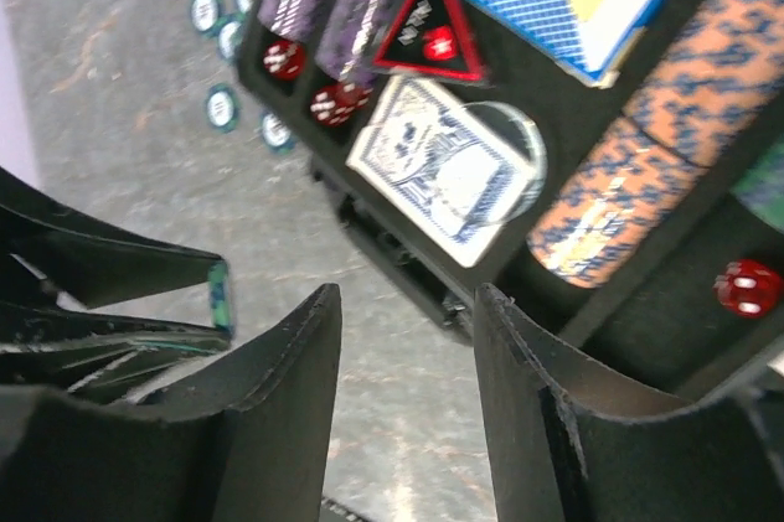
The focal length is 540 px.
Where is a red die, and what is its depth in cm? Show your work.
Pixel: (748, 288)
Opposite edges: (734, 311), (762, 264)
Span in pixels = sqrt((762 - 734)^2 + (311 - 264)^2) = 55 px
Real span: about 2.2 cm
Depth = focal length * real span / span in pixels = 540 * 2.2 / 55 = 21.6 cm
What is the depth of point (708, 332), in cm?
24.1
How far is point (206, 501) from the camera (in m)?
0.06
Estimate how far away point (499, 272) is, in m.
0.27
